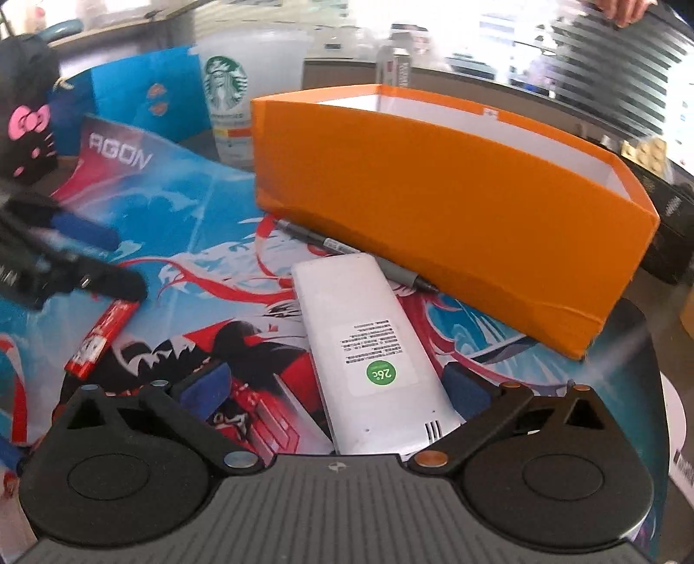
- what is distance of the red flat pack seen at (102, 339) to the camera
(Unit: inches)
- Roughly 6.1 inches from the viewpoint.
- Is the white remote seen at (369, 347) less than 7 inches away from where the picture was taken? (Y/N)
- Y
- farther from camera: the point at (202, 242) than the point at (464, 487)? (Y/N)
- Y
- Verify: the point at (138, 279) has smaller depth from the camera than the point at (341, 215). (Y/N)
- Y
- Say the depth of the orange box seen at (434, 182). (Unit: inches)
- It's about 6.5 inches away.
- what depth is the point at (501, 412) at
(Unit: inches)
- Estimated at 2.8 inches.
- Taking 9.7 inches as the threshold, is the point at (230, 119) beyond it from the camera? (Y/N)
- Y
